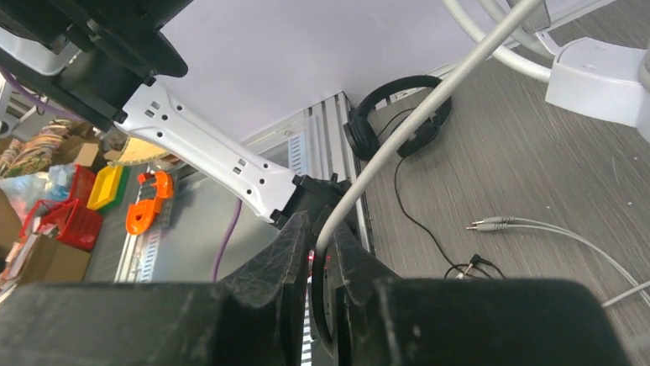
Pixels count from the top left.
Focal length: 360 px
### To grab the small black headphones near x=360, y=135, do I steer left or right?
right

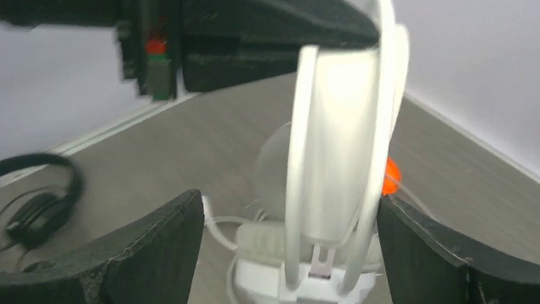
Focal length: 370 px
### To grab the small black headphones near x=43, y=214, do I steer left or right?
left

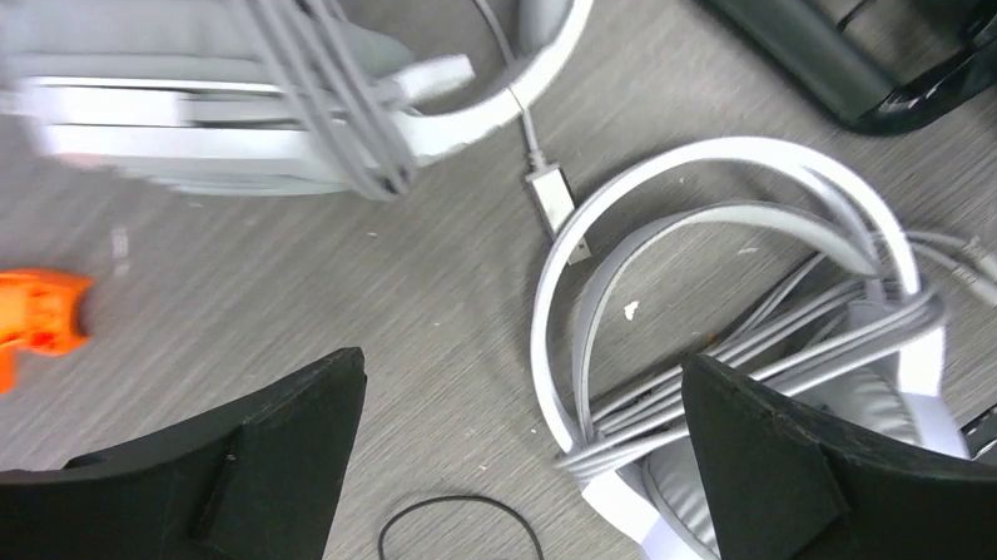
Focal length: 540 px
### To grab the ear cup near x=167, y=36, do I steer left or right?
left

